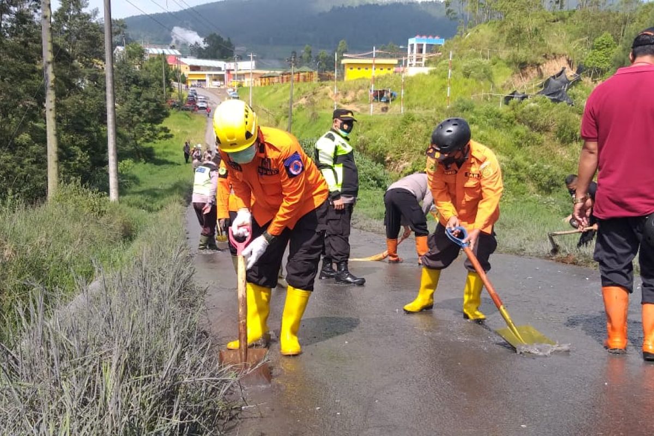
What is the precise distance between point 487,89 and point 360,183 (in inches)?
613

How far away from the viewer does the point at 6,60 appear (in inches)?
859

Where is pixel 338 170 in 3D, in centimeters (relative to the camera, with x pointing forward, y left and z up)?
(723, -14, 56)

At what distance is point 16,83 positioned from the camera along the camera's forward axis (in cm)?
2192

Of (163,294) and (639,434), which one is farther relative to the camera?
(163,294)

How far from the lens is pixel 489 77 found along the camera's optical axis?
1313 inches

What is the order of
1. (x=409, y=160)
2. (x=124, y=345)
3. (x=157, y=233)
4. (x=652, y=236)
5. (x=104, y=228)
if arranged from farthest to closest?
(x=409, y=160), (x=104, y=228), (x=157, y=233), (x=652, y=236), (x=124, y=345)

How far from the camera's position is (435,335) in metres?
5.14

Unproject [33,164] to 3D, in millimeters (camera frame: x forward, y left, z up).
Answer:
(21391, 10191, 1845)

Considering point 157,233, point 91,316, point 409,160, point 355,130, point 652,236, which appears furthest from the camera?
point 355,130

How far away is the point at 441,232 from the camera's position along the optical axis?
18.4 ft

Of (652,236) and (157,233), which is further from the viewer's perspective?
(157,233)

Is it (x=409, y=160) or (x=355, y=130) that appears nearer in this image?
(x=409, y=160)

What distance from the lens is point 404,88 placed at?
3525cm

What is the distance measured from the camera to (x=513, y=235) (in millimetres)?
10516

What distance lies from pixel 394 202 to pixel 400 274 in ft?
3.20

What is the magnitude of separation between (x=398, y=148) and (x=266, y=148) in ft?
64.1

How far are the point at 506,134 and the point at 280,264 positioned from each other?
20321 mm

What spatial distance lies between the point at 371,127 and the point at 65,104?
12.6 meters

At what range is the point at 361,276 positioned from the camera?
303 inches

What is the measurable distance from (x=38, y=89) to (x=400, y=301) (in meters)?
19.5

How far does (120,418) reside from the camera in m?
2.48

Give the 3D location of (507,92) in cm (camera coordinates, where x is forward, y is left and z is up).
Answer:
(3241, -948, 658)
